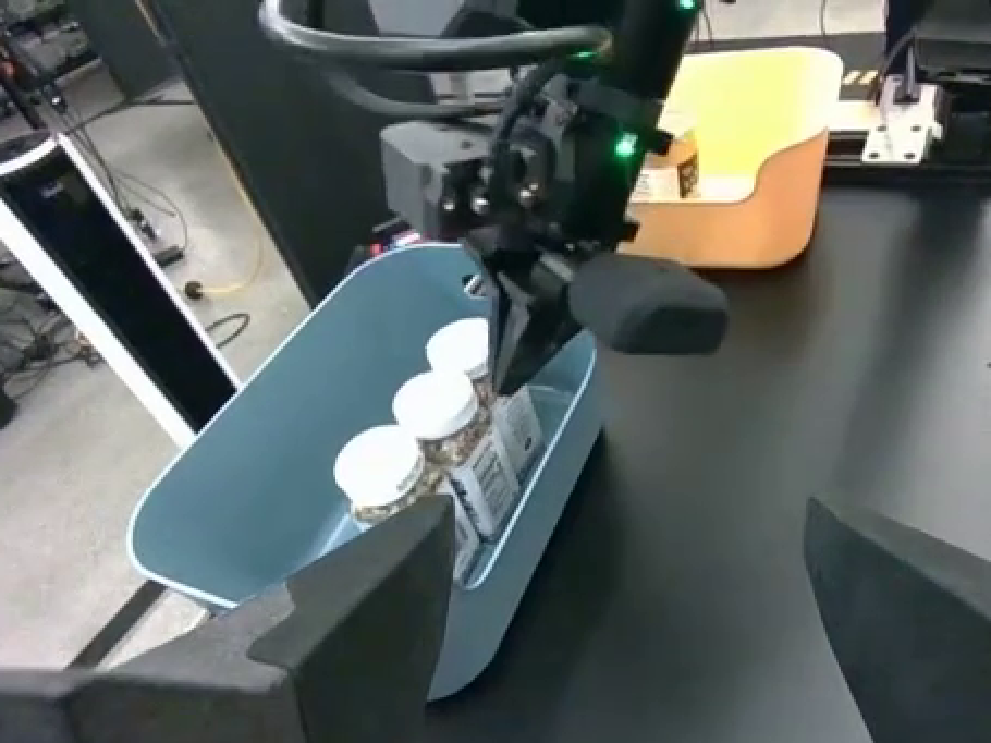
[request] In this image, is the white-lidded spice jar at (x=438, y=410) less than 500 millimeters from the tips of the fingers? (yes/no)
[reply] Yes
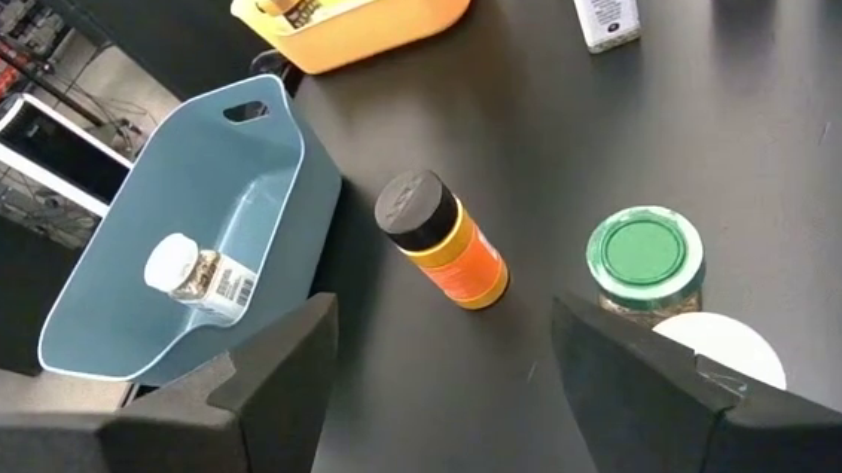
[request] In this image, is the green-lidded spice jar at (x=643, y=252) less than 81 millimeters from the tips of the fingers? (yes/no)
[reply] No
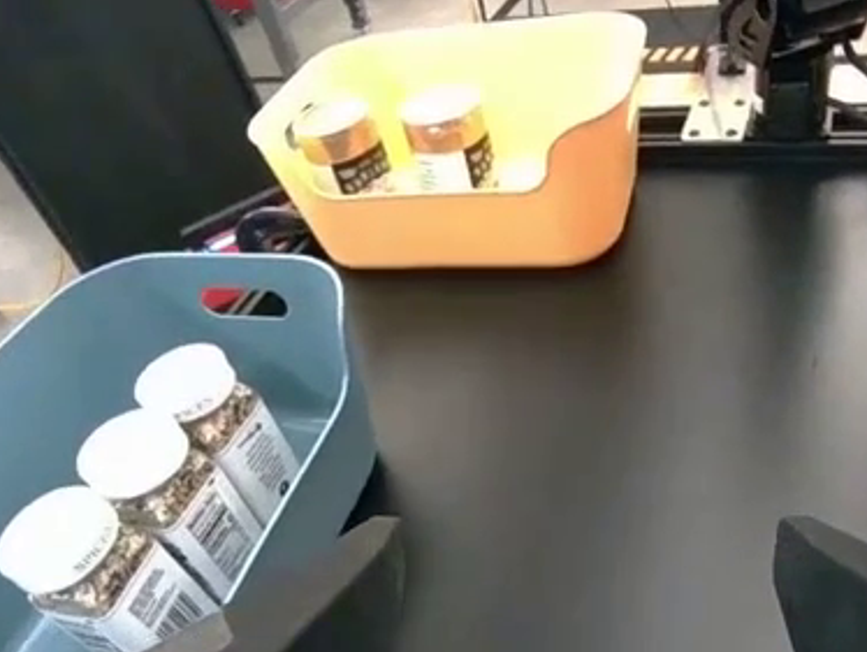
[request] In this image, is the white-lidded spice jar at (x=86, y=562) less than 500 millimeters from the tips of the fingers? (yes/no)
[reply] Yes
